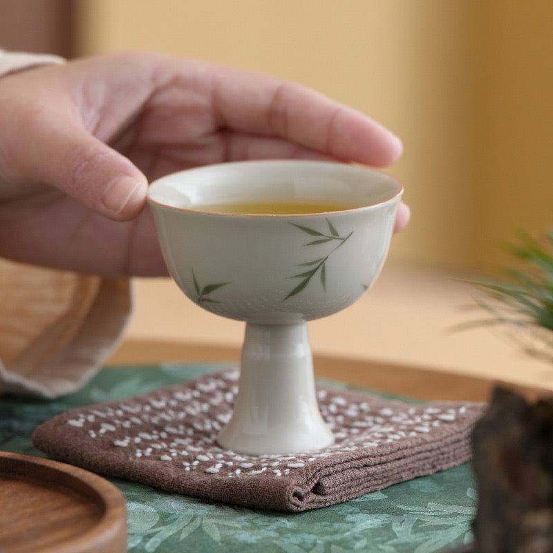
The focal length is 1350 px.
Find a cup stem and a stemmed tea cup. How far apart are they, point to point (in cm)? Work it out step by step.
Cup stem: pixel (276, 394), depth ≈ 38.6 cm
Stemmed tea cup: pixel (274, 274), depth ≈ 35.5 cm
Gap across the image ≈ 3.4 cm
Depth gap = 38.6 − 35.5 = 3.1 cm
Straight-line distance = √(gap across the image² + depth gap²) = √(3.4² + 3.1²) = 4.6 cm
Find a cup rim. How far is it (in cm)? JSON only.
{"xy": [272, 163], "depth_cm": 40.0}
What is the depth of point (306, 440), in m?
0.383
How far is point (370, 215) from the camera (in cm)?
35.8
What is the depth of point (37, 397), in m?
0.449
